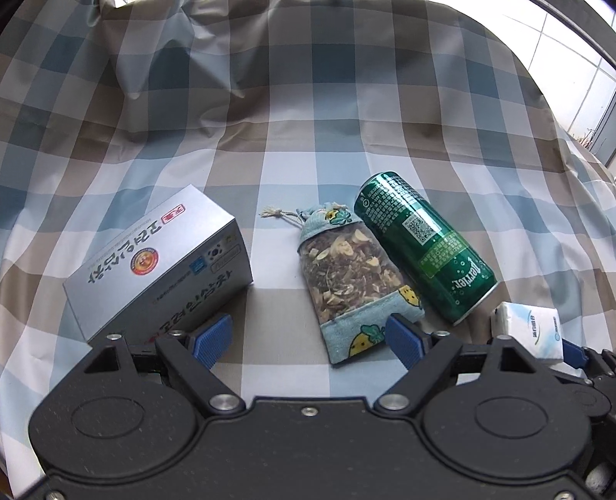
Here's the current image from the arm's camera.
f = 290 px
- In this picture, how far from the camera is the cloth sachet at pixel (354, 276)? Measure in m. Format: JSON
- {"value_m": 0.210}
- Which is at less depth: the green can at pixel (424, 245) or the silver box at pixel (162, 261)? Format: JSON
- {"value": "silver box"}
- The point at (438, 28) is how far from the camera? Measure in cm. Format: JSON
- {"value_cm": 32.8}
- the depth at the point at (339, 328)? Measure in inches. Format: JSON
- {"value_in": 7.8}
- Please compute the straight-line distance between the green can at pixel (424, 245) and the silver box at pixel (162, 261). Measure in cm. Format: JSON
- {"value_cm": 18.6}
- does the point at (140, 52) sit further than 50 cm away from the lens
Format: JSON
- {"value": false}
